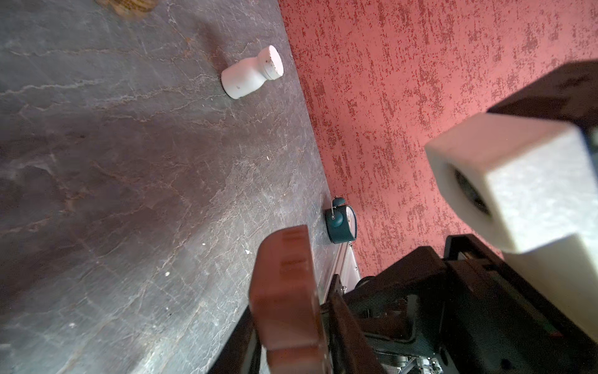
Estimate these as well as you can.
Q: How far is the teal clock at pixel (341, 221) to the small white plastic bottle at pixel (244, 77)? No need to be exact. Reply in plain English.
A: roughly 35 centimetres
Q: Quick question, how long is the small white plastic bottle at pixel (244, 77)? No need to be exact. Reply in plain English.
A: It's 8 centimetres long.
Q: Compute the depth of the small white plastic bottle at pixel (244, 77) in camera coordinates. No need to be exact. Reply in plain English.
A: It's 25 centimetres away.
